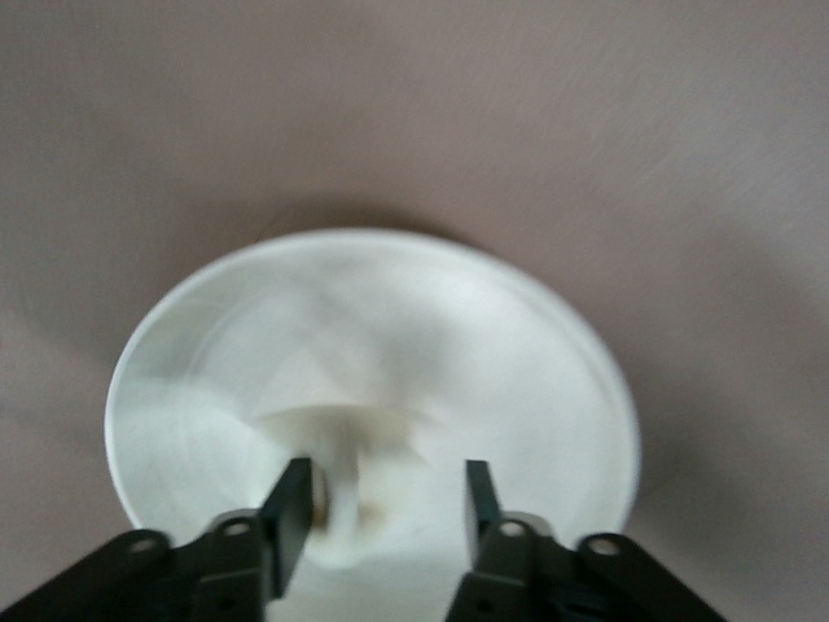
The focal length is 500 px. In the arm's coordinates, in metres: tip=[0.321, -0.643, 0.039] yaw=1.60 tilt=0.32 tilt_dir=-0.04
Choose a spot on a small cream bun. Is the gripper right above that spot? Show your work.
Small cream bun: at (349, 477)
Going straight down, the gripper lands at: (394, 433)
Error right in the picture ≈ -0.015 m
Error up in the picture ≈ -0.006 m
Picture right, in the arm's axes = (cos(yaw), sin(yaw)) = (cos(1.60), sin(1.60)) = (-0.029, 1.000)
Picture up, in the arm's axes = (-sin(yaw), cos(yaw)) = (-1.000, -0.029)
Move = error right × picture right + error up × picture up = -0.015 × (-0.029, 1.000) + (-0.006) × (-1.000, -0.029) = (0.006, -0.015) m
Goal = tip + move = (0.321, -0.643) + (0.006, -0.015) = (0.327, -0.658) m
Distance to move = √(0.006² + (-0.015)²) = 0.016 m
Lined up (within 0.02 m)? 0.016 < 0.02, so yes
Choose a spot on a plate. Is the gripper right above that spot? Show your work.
Plate: at (518, 350)
Going straight down, the gripper lands at: (394, 433)
Error right in the picture ≈ 0.048 m
Error up in the picture ≈ 0.037 m
Picture right, in the arm's axes = (cos(yaw), sin(yaw)) = (cos(1.60), sin(1.60)) = (-0.029, 1.000)
Picture up, in the arm's axes = (-sin(yaw), cos(yaw)) = (-1.000, -0.029)
Move = error right × picture right + error up × picture up = 0.048 × (-0.029, 1.000) + 0.037 × (-1.000, -0.029) = (-0.038, 0.047) m
Goal = tip + move = (0.321, -0.643) + (-0.038, 0.047) = (0.283, -0.596) m
Distance to move = √((-0.038)² + 0.047²) = 0.060 m
Lined up (within 0.02 m)? 0.060 ≥ 0.02, so no
